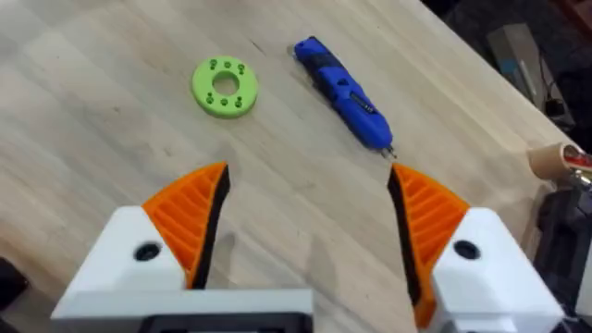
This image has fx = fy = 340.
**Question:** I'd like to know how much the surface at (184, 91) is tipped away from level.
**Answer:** 0°

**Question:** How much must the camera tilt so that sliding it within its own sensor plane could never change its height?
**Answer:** 21°

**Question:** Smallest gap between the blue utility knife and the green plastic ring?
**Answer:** 75 mm

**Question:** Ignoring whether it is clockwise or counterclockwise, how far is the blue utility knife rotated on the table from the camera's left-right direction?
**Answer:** 50°

